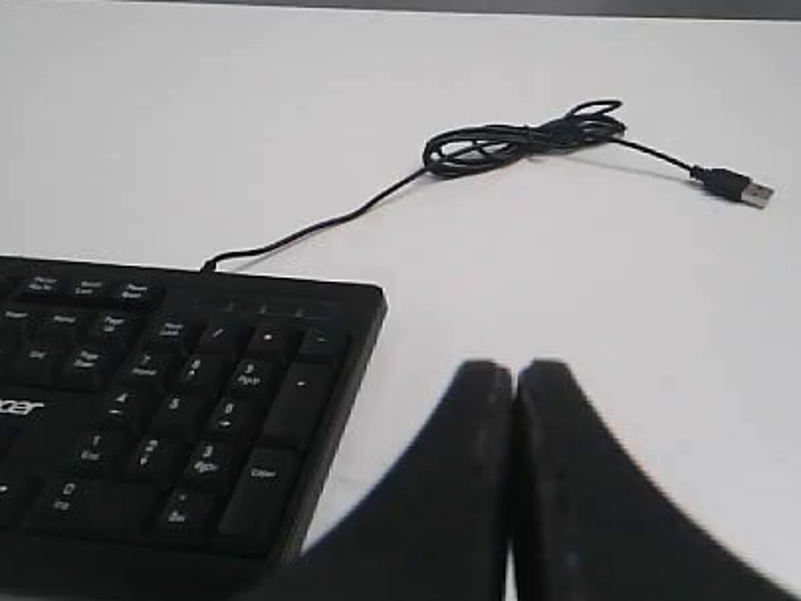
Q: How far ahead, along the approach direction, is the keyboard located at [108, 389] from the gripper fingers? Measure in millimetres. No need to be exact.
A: 206 millimetres
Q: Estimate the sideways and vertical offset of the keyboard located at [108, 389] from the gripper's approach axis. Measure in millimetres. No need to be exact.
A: 139 millimetres to the left, 109 millimetres down
